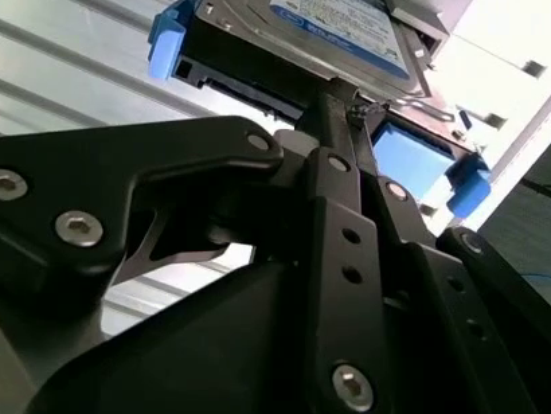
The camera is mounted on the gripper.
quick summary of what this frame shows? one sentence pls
A black robot gripper with several linked fingers is at a hard drive in a carrier with blue plastic parts, with a ribbed light metal surface behind it.

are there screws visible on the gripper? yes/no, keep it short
Yes, several silver ones.

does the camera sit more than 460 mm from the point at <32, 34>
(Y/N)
N

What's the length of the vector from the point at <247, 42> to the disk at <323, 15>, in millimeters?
60 mm

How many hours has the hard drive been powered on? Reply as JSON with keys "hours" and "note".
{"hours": null, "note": "can't tell power-on hours from a photo"}

